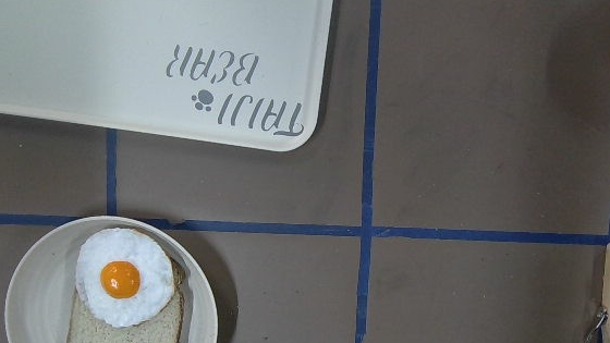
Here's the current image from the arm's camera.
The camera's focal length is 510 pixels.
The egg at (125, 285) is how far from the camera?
0.463 m.
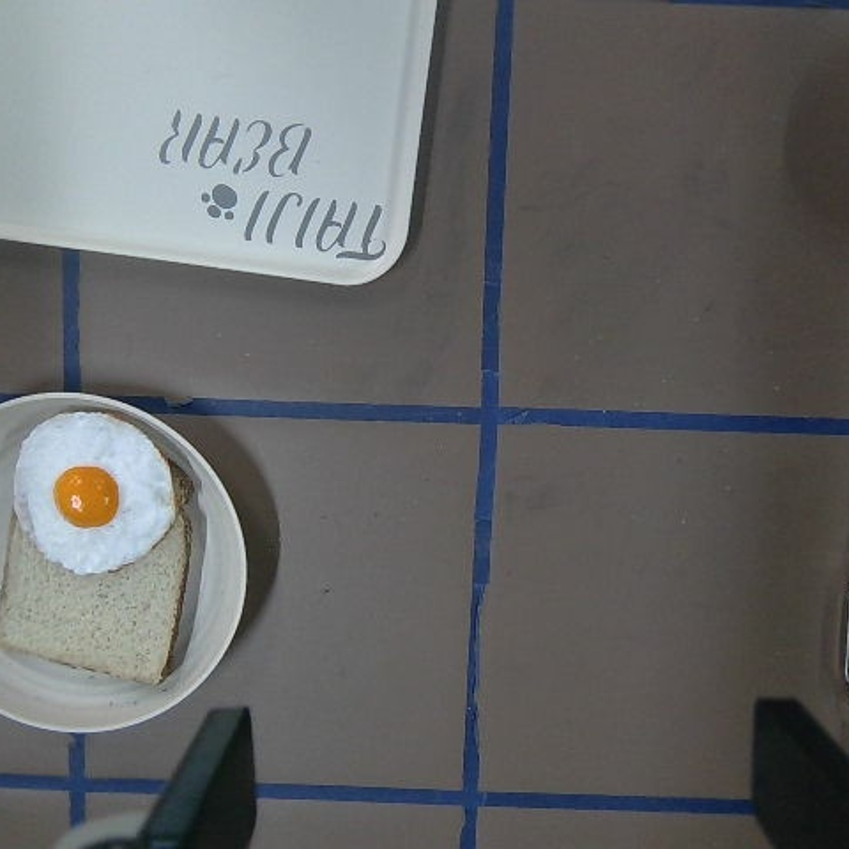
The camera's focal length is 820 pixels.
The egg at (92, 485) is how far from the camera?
0.459 m.
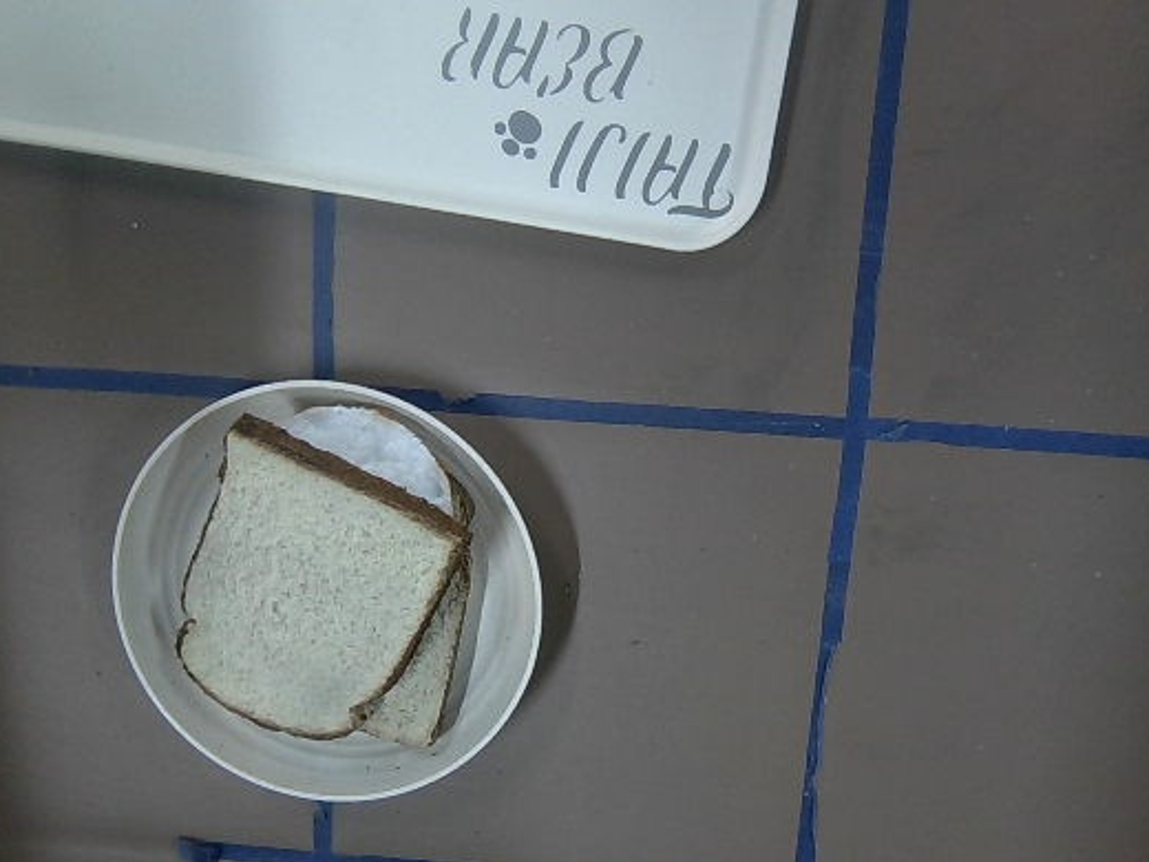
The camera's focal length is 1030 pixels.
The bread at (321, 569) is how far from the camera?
0.449 m.
